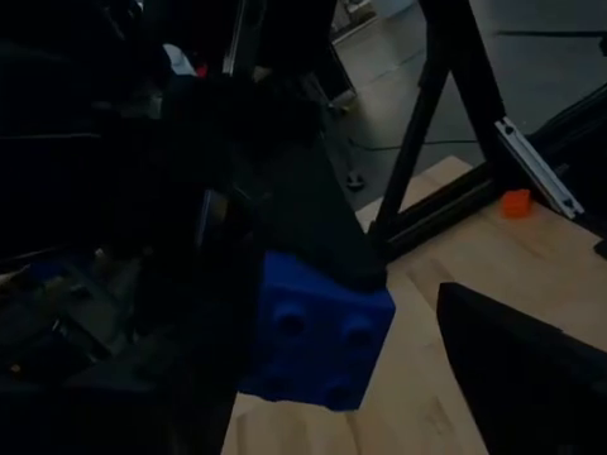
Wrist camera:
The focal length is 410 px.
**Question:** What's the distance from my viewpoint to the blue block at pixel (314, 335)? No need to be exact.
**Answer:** It's about 95 mm away.

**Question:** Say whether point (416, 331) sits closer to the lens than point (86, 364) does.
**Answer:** yes

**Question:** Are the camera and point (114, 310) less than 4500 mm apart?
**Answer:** yes

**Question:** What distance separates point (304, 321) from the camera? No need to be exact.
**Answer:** The depth is 93 mm.

